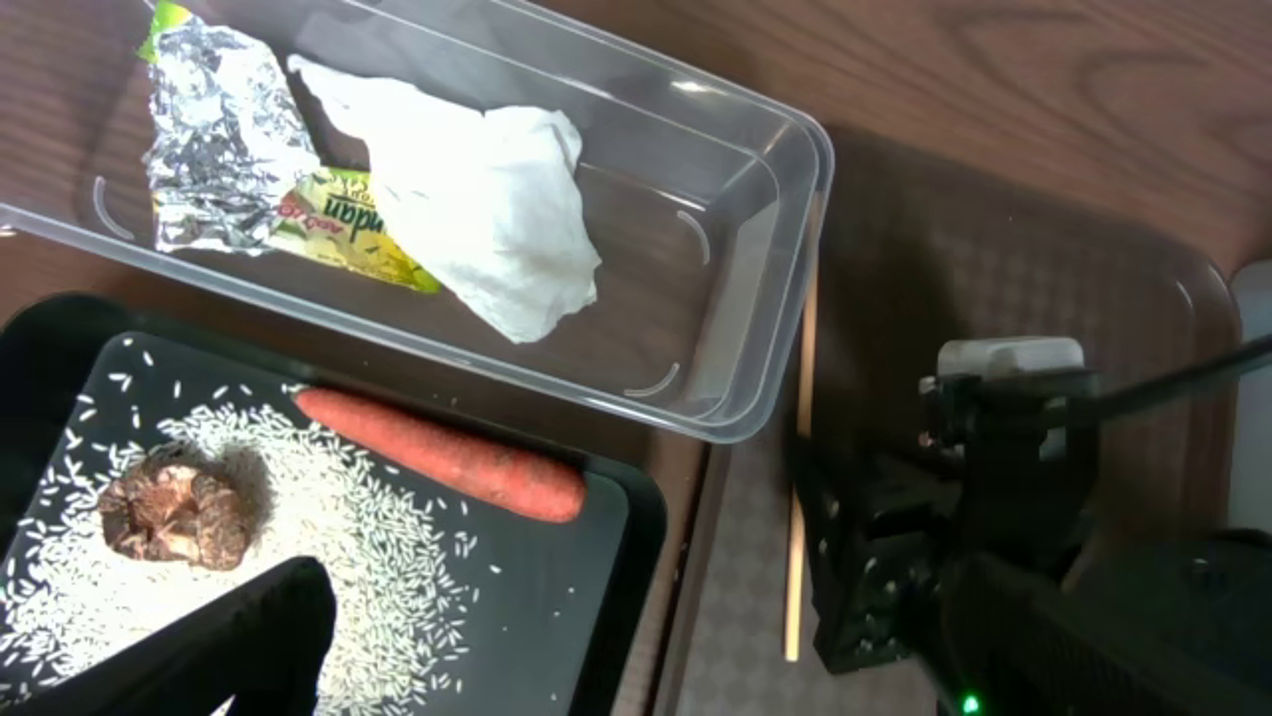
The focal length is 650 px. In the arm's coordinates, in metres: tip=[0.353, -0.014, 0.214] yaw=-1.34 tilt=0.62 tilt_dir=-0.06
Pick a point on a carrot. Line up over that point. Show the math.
Carrot: at (505, 476)
Where the gripper would land: (549, 491)
Error right in the image ≈ -0.020 m
Error up in the image ≈ 0.007 m
Image right, in the arm's axes = (cos(yaw), sin(yaw)) = (cos(-1.34), sin(-1.34)) = (0.229, -0.973)
Image up, in the arm's axes = (-sin(yaw), cos(yaw)) = (0.973, 0.229)
Move = error right × image right + error up × image up = -0.020 × (0.229, -0.973) + 0.007 × (0.973, 0.229) = (0.002, 0.021) m
New position = tip + move = (0.353, -0.014) + (0.002, 0.021) = (0.355, 0.007) m
Distance to move = √(0.002² + 0.021²) = 0.021 m
Lined up before moving (within 0.02 m)? 0.021 ≥ 0.02, so no
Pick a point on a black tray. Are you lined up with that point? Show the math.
Black tray: at (60, 339)
Where the gripper would land: (549, 491)
Error right in the image ≈ -0.202 m
Error up in the image ≈ 0.061 m
Image right, in the arm's axes = (cos(yaw), sin(yaw)) = (cos(-1.34), sin(-1.34)) = (0.229, -0.973)
Image up, in the arm's axes = (-sin(yaw), cos(yaw)) = (0.973, 0.229)
Move = error right × image right + error up × image up = -0.202 × (0.229, -0.973) + 0.061 × (0.973, 0.229) = (0.013, 0.211) m
New position = tip + move = (0.353, -0.014) + (0.013, 0.211) = (0.366, 0.197) m
Distance to move = √(0.013² + 0.211²) = 0.211 m
Lined up (within 0.02 m)? 0.211 ≥ 0.02, so no
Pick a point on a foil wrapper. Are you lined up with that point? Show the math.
Foil wrapper: at (231, 156)
Where the gripper would land: (549, 491)
Error right in the image ≈ -0.144 m
Error up in the image ≈ 0.145 m
Image right, in the arm's axes = (cos(yaw), sin(yaw)) = (cos(-1.34), sin(-1.34)) = (0.229, -0.973)
Image up, in the arm's axes = (-sin(yaw), cos(yaw)) = (0.973, 0.229)
Move = error right × image right + error up × image up = -0.144 × (0.229, -0.973) + 0.145 × (0.973, 0.229) = (0.108, 0.173) m
New position = tip + move = (0.353, -0.014) + (0.108, 0.173) = (0.461, 0.159) m
Distance to move = √(0.108² + 0.173²) = 0.204 m
Lined up (within 0.02 m)? 0.204 ≥ 0.02, so no
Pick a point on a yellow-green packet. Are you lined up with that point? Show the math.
Yellow-green packet: at (328, 229)
Where the gripper would land: (549, 491)
Error right in the image ≈ -0.102 m
Error up in the image ≈ 0.115 m
Image right, in the arm's axes = (cos(yaw), sin(yaw)) = (cos(-1.34), sin(-1.34)) = (0.229, -0.973)
Image up, in the arm's axes = (-sin(yaw), cos(yaw)) = (0.973, 0.229)
Move = error right × image right + error up × image up = -0.102 × (0.229, -0.973) + 0.115 × (0.973, 0.229) = (0.089, 0.126) m
New position = tip + move = (0.353, -0.014) + (0.089, 0.126) = (0.442, 0.112) m
Distance to move = √(0.089² + 0.126²) = 0.154 m
Lined up (within 0.02 m)? 0.154 ≥ 0.02, so no
